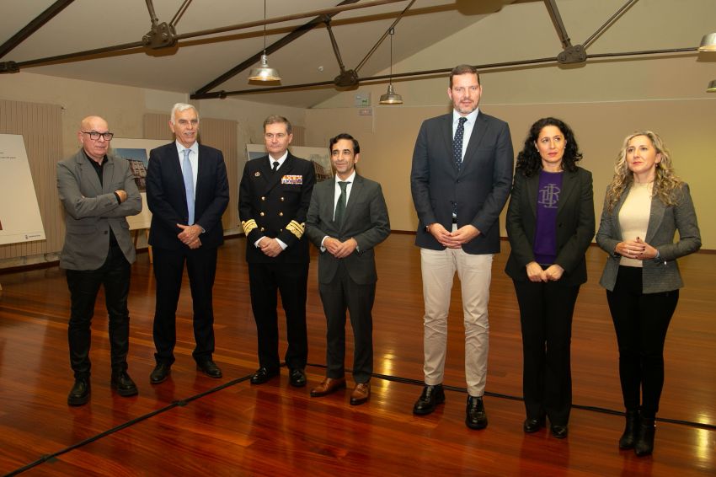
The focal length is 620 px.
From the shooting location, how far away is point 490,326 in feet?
18.0

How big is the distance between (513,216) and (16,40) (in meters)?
7.01

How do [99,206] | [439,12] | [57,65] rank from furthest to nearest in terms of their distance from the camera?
[439,12] → [57,65] → [99,206]

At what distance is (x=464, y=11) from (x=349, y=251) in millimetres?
10071

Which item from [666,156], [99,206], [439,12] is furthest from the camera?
[439,12]

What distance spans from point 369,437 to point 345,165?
149 centimetres

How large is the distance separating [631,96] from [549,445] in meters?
10.3

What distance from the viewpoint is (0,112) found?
8086 millimetres

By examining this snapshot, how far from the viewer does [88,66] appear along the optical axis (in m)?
8.98

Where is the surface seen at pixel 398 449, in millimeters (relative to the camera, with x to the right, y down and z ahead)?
(197, 1037, 3043)

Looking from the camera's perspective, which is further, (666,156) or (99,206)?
(99,206)

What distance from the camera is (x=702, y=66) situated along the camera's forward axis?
11.1 m

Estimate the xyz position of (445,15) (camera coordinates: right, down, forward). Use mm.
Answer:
(1675, -4282, 11898)

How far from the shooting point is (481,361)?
3268 millimetres

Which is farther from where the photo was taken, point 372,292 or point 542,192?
point 372,292

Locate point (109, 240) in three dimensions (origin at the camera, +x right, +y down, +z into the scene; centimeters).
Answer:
(-144, 1, 359)

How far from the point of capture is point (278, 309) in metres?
6.15

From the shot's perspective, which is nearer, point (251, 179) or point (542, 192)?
point (542, 192)

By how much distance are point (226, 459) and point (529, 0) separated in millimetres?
10977

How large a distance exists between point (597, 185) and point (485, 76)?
3.21m

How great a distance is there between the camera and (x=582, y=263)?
3.05 m

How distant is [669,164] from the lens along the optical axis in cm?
292

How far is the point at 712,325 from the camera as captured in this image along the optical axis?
5.75 m
